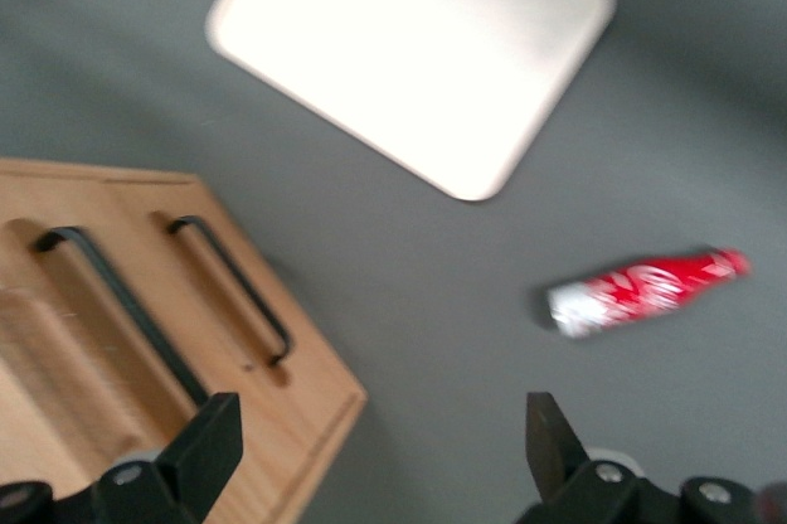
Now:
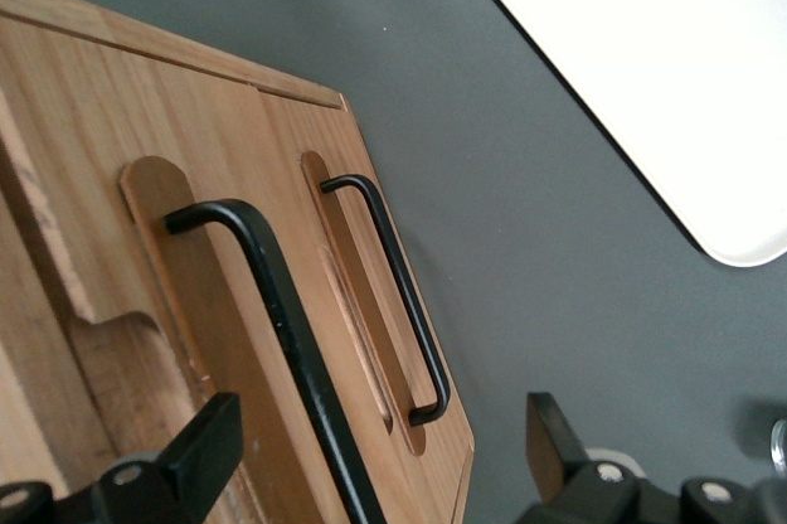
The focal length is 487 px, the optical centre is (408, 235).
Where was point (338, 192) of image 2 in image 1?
[183, 231]
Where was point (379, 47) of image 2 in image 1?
[206, 137]
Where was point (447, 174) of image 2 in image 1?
[279, 205]
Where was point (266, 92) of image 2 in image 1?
[114, 181]
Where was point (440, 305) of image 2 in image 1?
[307, 299]
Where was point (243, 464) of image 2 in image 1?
[105, 359]
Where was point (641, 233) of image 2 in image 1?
[416, 200]
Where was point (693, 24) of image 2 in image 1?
[391, 59]
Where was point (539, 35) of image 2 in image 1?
[303, 96]
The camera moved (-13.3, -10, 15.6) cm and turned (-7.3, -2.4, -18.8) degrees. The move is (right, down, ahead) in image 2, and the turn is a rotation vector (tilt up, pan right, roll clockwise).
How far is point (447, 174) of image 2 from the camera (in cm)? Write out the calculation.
Same point in image 1: (279, 205)
Lens distortion: small
Without the rotation = (279, 205) rotated by (7.3, 2.4, 18.8) degrees = (325, 106)
Shift in x = 325 - 447 = -122 px
Pixels from centre = 325 - 408 = -83 px
Depth = (focal length * move right - pixels from centre * move ahead) / shift = (487 * (-13.3) - (-83) * 15.6) / (-122) = (-6477.1 - (-1294.8)) / (-122) = -5182.3 / (-122) = 42.5 cm
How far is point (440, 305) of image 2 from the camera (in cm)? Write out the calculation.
Same point in image 1: (307, 299)
Lens distortion: small
Without the rotation = (307, 299) rotated by (7.3, 2.4, 18.8) degrees = (323, 205)
Shift in x = 323 - 440 = -117 px
Pixels from centre = 323 - 408 = -85 px
Depth = (focal length * move right - pixels from centre * move ahead) / shift = (487 * (-13.3) - (-85) * 15.6) / (-117) = (-6477.1 - (-1326)) / (-117) = -5151.1 / (-117) = 44.0 cm
